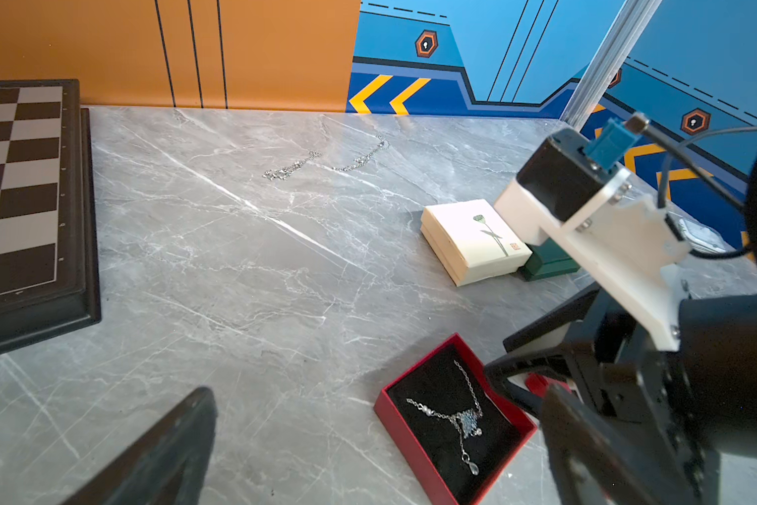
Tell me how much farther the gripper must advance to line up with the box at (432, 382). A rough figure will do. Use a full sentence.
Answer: Along the gripper's pointing direction, the box at (432, 382) lies ahead of the fingertips by 0.11 m.
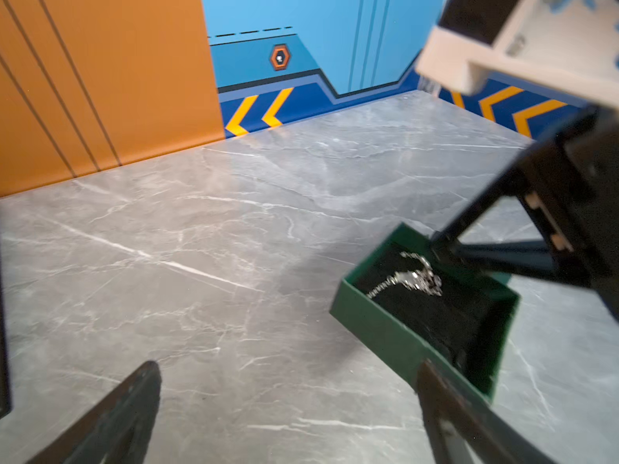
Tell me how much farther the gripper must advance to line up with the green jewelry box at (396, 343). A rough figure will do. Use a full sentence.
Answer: Along the gripper's pointing direction, the green jewelry box at (396, 343) lies ahead of the fingertips by 0.04 m.
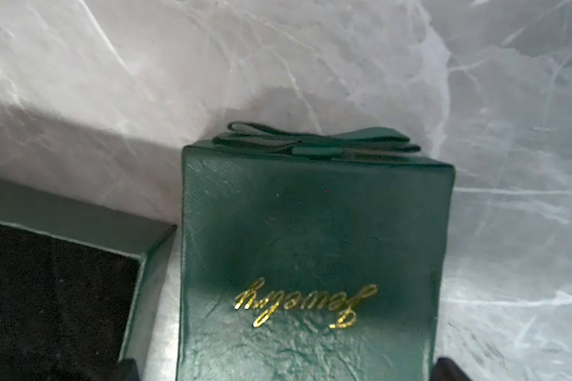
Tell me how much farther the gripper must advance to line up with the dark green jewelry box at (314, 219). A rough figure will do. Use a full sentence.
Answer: Along the gripper's pointing direction, the dark green jewelry box at (314, 219) lies ahead of the fingertips by 0.04 m.
